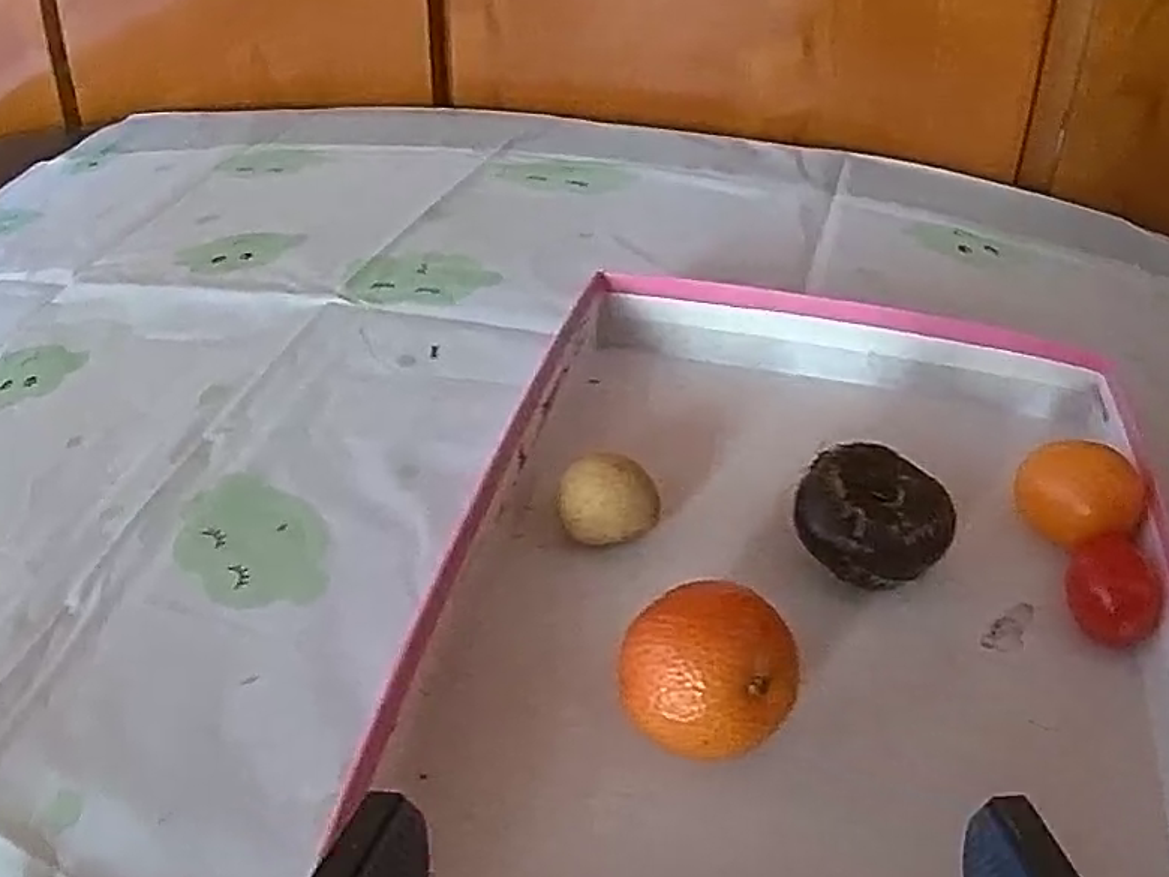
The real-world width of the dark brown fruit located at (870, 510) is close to 1.7 inches.
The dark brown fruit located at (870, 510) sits 9.5 inches from the camera.
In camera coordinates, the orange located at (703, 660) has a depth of 7.5 inches.
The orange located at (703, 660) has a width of 1.5 inches.
